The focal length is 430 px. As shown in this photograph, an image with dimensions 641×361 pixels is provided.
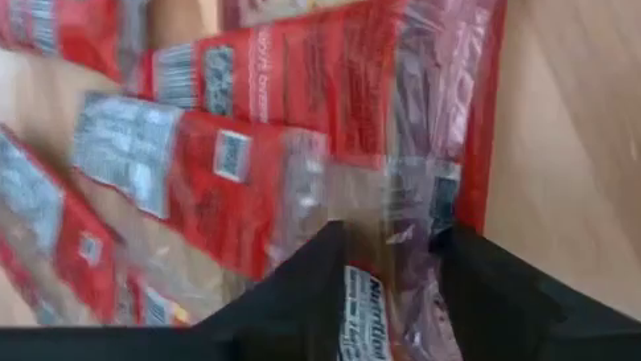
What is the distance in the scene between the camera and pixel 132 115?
17.4 centimetres

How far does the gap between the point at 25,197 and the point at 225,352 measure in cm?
25.5

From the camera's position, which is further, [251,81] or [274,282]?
[251,81]

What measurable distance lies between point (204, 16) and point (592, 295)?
0.546ft

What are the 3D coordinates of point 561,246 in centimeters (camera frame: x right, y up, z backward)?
(6.3, -1.7, -10.7)

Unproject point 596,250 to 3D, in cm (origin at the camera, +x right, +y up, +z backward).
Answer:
(7.0, -1.8, -10.2)

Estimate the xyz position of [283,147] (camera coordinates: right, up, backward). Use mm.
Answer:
(-10, 9, -118)

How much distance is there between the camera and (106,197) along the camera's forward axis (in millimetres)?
207

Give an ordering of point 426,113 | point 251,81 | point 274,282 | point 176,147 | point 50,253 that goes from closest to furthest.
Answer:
point 274,282 → point 426,113 → point 251,81 → point 176,147 → point 50,253

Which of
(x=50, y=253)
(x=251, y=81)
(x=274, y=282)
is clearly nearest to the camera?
(x=274, y=282)

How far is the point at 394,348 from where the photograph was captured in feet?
0.34

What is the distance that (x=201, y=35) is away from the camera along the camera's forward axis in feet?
0.58

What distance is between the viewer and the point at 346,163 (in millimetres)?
105

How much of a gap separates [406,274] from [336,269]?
25 millimetres

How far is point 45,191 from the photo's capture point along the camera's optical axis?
22.6 centimetres

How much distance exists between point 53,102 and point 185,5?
12.6 cm

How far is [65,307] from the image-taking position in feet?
0.74

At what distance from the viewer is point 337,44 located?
107mm

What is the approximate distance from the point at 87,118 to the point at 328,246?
16.3cm

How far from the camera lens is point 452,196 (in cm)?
9.8

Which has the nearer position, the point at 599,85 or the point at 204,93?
the point at 599,85

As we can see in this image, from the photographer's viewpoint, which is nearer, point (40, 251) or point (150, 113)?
point (150, 113)

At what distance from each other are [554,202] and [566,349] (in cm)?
6.4
